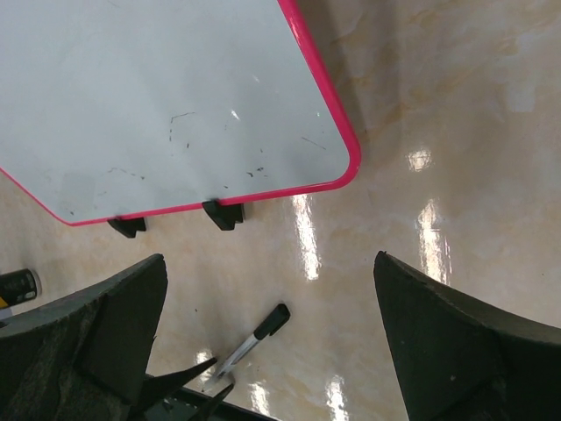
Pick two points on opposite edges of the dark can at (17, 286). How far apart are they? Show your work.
Actual size ≈ 5.2 cm
Edges: (14, 272), (21, 302)
Size in the image = sqrt((21 - 14)^2 + (302 - 272)^2) = 31 px
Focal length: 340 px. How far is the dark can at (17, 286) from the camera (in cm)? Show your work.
Depth = focal length * actual size / size in the image = 340 * 5.2 / 31 = 57.0 cm
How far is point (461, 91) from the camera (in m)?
0.186
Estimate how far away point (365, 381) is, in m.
0.256
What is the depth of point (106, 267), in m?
0.448
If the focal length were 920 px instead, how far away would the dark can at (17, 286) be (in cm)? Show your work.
Depth = focal length * actual size / size in the image = 920 * 5.2 / 31 = 154.3 cm
